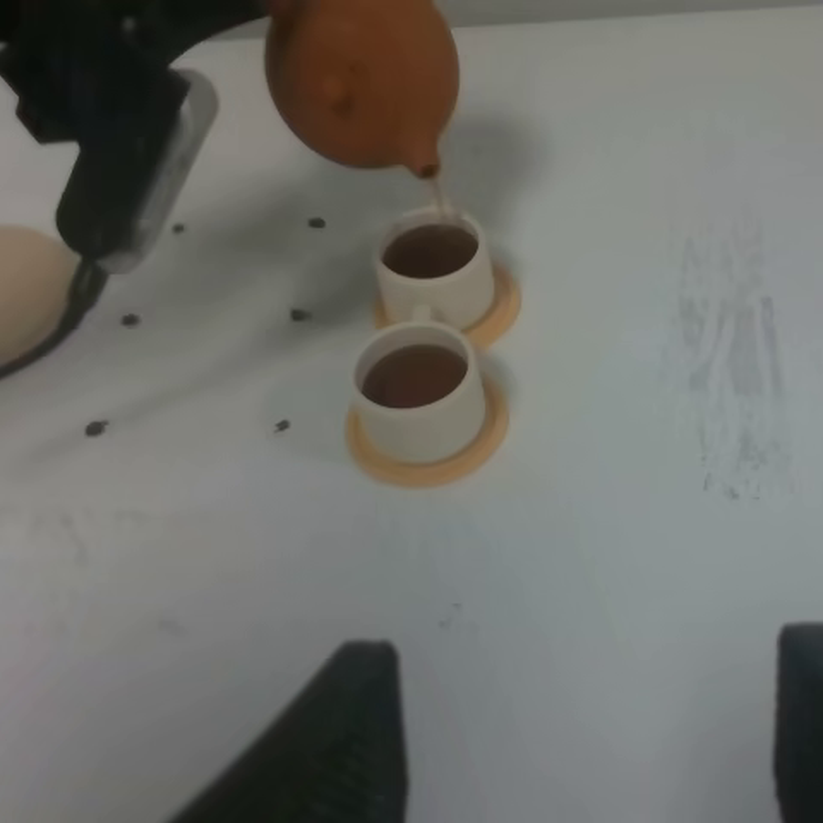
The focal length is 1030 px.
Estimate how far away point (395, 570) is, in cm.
42.2
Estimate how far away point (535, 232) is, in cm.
55.2
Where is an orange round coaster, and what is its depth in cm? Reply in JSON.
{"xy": [408, 475], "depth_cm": 44.8}
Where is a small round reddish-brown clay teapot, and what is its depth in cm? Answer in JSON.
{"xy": [362, 72], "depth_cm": 37.4}
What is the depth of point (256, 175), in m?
0.608
